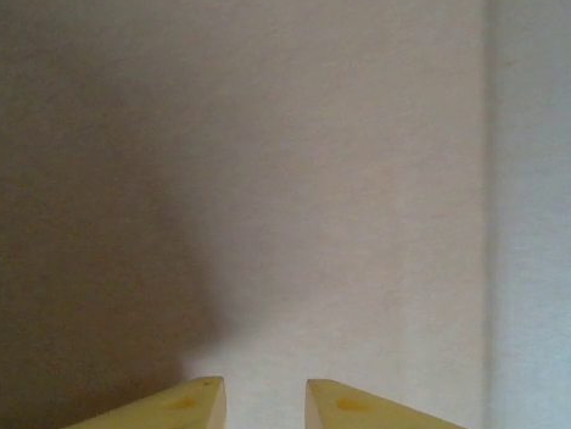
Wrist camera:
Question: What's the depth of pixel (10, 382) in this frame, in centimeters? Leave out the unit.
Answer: 7.9

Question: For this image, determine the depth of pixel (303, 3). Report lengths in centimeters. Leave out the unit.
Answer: 11.4

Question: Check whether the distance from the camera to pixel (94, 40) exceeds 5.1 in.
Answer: Nope

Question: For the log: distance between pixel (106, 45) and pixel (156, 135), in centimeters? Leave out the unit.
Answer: 1.8

